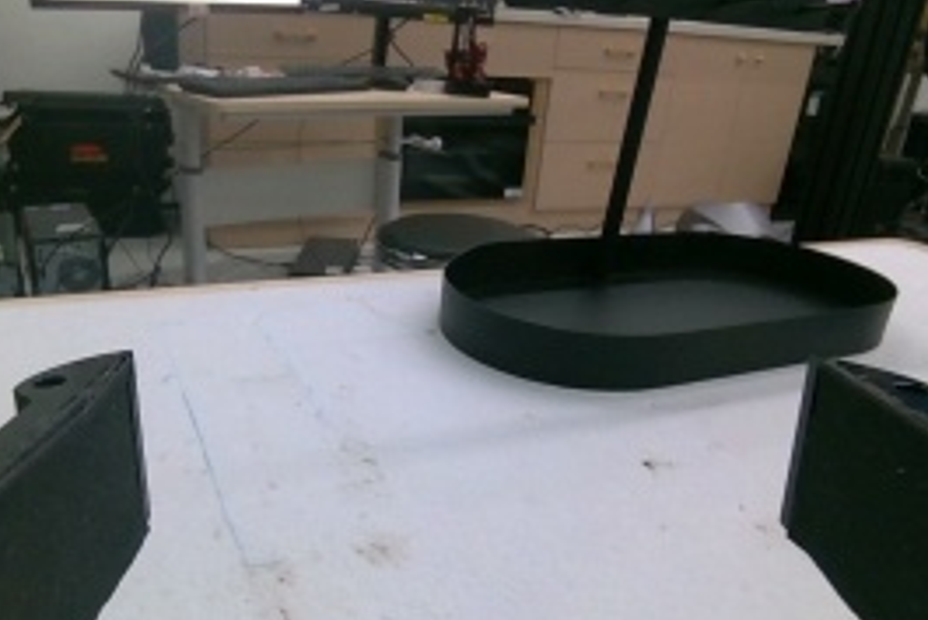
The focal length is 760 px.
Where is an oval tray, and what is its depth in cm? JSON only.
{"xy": [712, 306], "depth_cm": 49.7}
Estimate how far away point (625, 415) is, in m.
0.355
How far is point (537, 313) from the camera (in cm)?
46.7
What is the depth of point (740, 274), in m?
0.552
